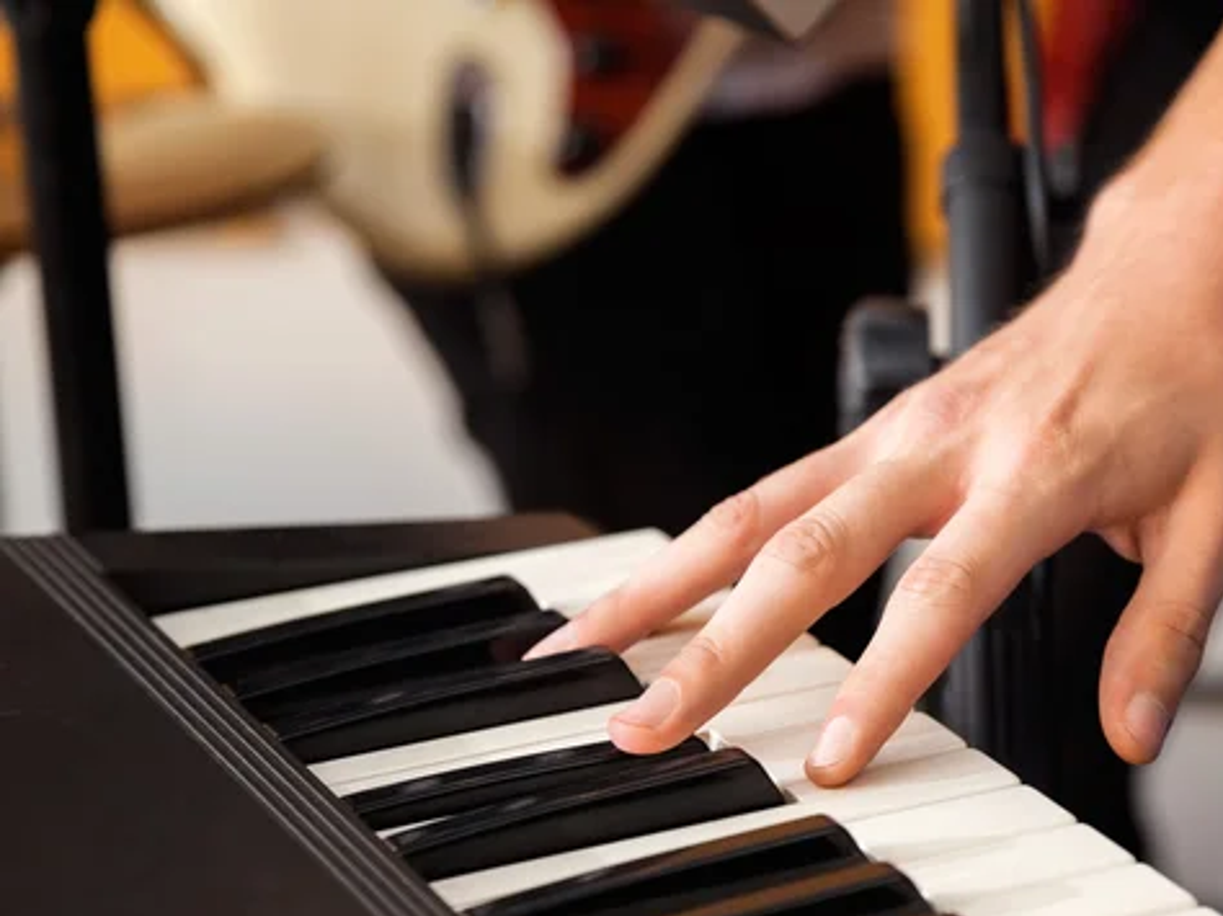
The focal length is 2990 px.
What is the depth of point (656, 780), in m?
0.659
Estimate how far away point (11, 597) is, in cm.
75.8
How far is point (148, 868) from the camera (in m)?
0.626
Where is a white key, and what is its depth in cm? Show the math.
Position in the image: (839, 806)
Edge pixels: (437, 888), (1010, 775)
Span in pixels = sqrt((1010 - 437)**2 + (888 - 775)**2) = 584 px
Actual span ~ 13.0 cm
Distance = focal length * actual span / span in pixels = 2990 * 13.0 / 584 = 66.6 cm
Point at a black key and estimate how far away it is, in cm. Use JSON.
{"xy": [664, 883], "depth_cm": 62.4}
